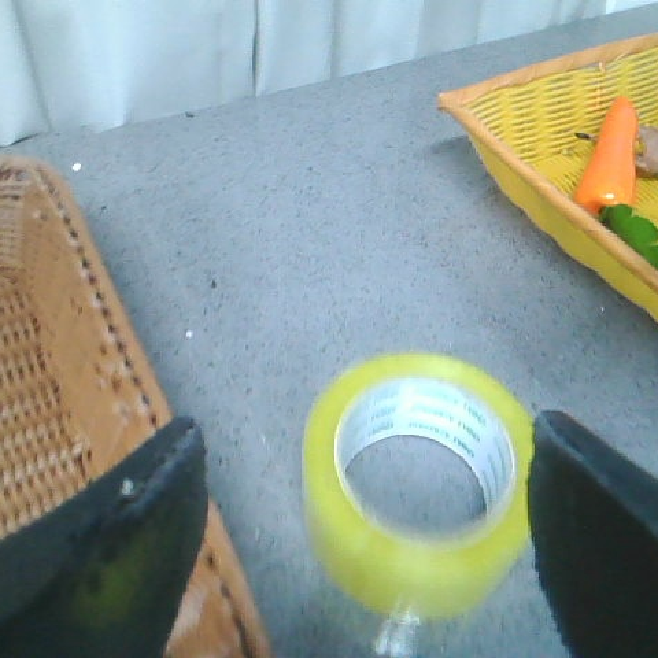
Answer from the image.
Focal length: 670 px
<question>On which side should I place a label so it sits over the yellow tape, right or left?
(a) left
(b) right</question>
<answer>b</answer>
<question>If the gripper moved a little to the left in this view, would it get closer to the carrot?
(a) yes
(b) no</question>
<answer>b</answer>
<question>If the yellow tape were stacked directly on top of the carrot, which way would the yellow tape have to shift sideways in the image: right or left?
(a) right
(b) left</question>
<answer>a</answer>
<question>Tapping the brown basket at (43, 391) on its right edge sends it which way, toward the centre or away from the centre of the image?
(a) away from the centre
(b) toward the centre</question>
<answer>a</answer>
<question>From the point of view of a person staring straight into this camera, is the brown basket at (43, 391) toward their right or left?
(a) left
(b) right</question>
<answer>b</answer>
